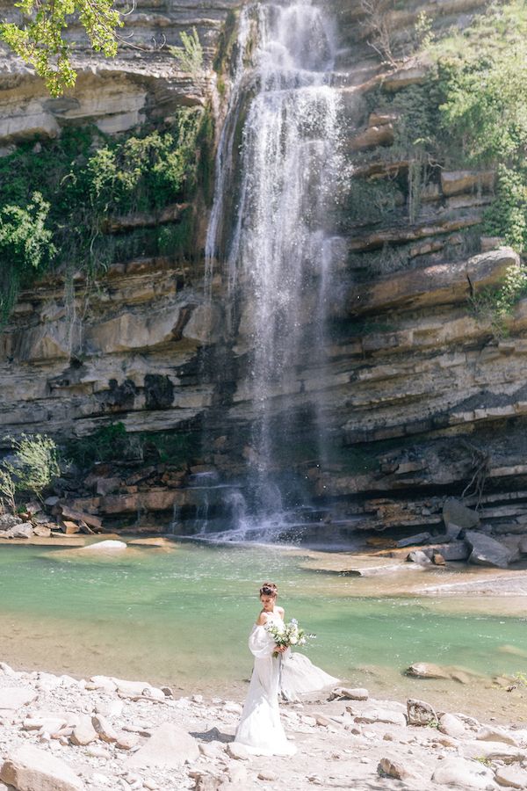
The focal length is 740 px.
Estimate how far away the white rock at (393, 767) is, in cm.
482.0
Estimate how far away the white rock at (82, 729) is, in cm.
512.5
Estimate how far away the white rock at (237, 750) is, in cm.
523.6
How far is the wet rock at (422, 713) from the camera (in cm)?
629.3
